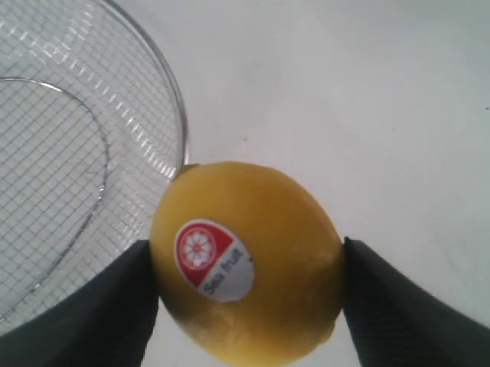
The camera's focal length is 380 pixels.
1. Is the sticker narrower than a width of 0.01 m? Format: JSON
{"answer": false}
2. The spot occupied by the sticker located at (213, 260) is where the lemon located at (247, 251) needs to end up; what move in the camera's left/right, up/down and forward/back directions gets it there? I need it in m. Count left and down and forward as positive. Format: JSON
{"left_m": 0.008, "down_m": 0.002, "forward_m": 0.000}
